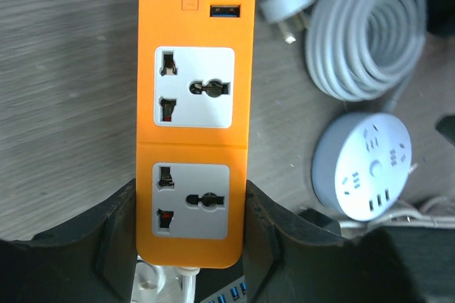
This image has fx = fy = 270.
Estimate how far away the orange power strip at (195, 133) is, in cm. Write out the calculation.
Actual span ≈ 4.7 cm
Edges: (137, 132), (248, 134)
Apparent span = √((248 - 137)² + (134 - 132)²) = 111 px
Distance from the camera = focal length · actual span / apparent span = 270 · 4.7 / 111 = 11.4 cm
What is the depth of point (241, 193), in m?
0.12
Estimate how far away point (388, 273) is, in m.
0.04
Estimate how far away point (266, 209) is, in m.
0.10
